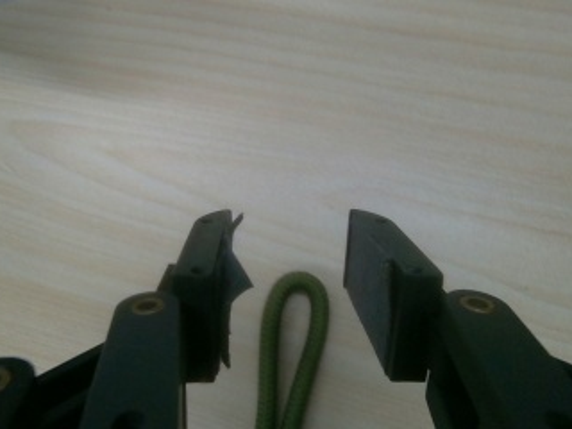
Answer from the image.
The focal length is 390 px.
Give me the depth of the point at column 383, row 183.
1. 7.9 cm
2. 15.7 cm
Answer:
2
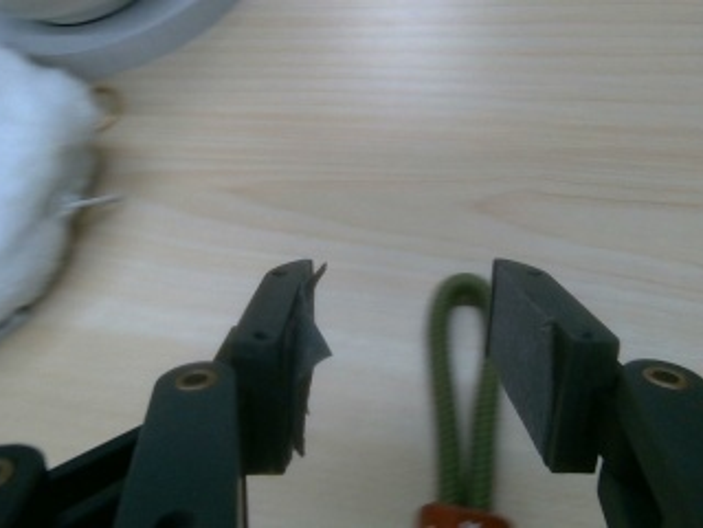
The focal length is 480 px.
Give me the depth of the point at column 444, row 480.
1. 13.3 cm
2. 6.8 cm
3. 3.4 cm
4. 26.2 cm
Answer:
1
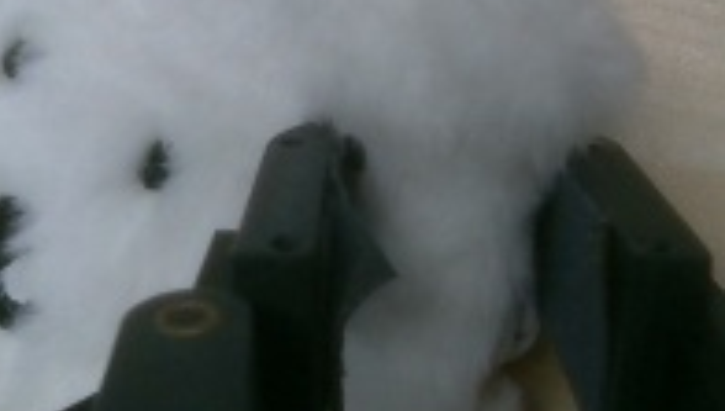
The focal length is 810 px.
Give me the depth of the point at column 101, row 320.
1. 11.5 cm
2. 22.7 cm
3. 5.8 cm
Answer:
1
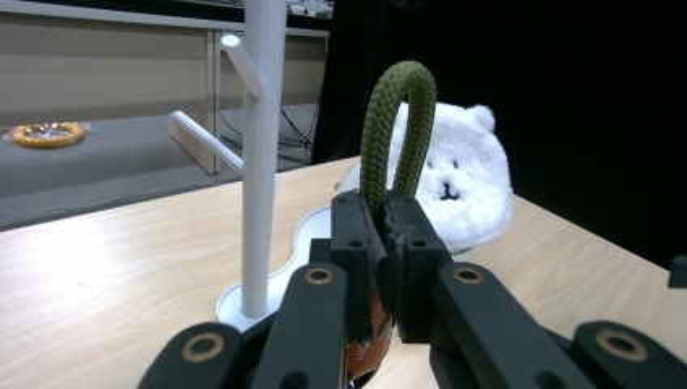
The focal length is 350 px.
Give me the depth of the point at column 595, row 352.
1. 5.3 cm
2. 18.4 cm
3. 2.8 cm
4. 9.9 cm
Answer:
1
